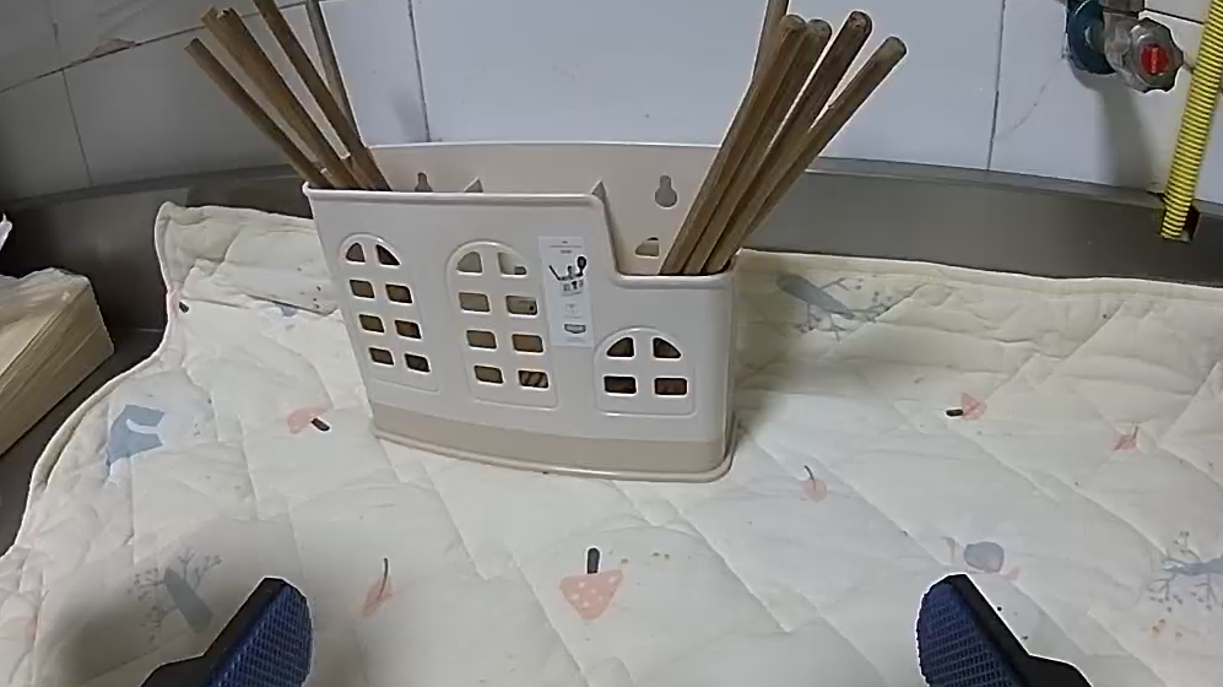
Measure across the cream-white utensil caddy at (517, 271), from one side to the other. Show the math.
True size ≈ 15.4 cm
Opposite edges: (516, 465), (519, 144)
Apparent size = √((519 − 516)² + (465 − 144)²) = 321 px
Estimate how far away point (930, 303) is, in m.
0.387
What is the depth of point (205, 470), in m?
0.372
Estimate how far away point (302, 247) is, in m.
0.435
